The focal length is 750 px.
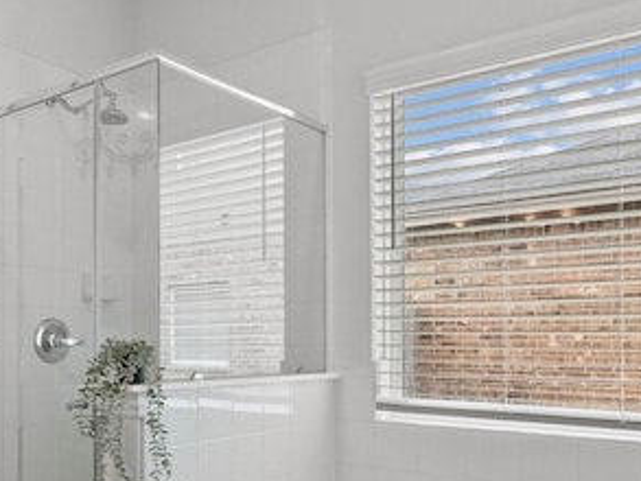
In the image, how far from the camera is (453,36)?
2.53 m

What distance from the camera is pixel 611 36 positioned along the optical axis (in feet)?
7.51

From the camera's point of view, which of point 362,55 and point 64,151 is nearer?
point 64,151

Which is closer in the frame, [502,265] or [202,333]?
[202,333]

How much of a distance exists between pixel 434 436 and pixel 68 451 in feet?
3.71

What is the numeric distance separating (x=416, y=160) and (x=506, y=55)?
397mm

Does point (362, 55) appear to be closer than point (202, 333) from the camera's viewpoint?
No

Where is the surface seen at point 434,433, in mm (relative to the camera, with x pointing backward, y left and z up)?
(-2375, -352, -612)

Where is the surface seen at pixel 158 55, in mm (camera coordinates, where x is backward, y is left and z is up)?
(-2023, 435, 485)

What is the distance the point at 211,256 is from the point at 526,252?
3.10 ft

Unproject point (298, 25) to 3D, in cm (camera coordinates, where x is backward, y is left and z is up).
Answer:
(-286, 10, 76)

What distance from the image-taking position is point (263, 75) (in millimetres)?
2901

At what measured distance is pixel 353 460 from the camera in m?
2.50

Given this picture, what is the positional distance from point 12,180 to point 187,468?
1060 mm

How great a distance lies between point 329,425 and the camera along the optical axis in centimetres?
251

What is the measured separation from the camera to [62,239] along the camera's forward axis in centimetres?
207

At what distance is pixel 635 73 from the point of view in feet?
7.50

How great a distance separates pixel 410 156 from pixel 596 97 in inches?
21.8

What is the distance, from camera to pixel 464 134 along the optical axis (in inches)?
99.2

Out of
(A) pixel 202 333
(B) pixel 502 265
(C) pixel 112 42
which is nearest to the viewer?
(A) pixel 202 333

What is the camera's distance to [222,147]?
7.46 feet

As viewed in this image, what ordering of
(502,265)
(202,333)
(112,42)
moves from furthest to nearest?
(112,42) > (502,265) > (202,333)

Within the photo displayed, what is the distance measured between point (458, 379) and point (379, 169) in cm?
74
